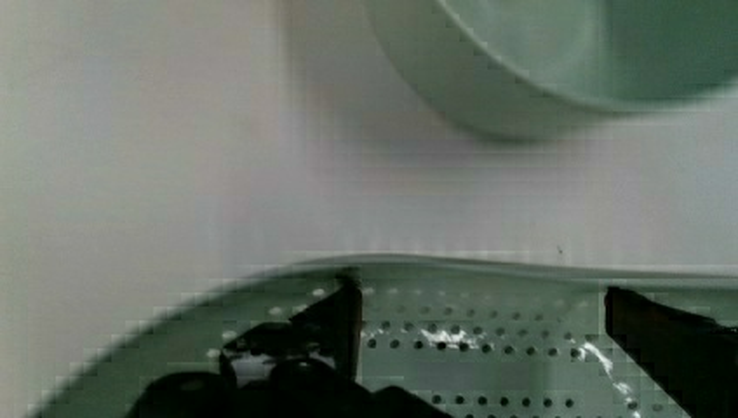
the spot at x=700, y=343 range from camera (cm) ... 12.5
